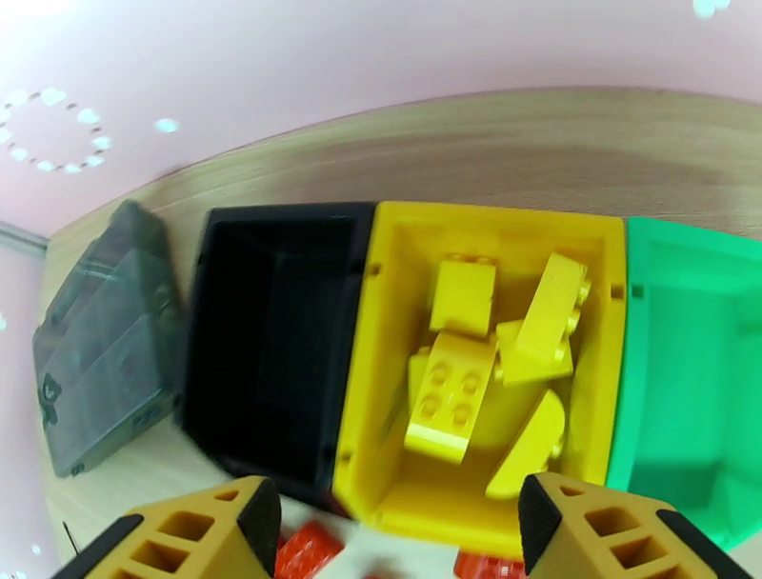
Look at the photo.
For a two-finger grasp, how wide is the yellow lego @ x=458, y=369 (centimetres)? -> 3.1 centimetres
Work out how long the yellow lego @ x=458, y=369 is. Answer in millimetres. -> I'd put the yellow lego @ x=458, y=369 at 64 millimetres.
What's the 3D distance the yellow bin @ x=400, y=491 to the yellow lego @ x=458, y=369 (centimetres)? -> It comes to 9.0 centimetres.
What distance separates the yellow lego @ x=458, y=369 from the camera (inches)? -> 7.6 inches or so.
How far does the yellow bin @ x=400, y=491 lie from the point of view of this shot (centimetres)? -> 22.1 centimetres from the camera.
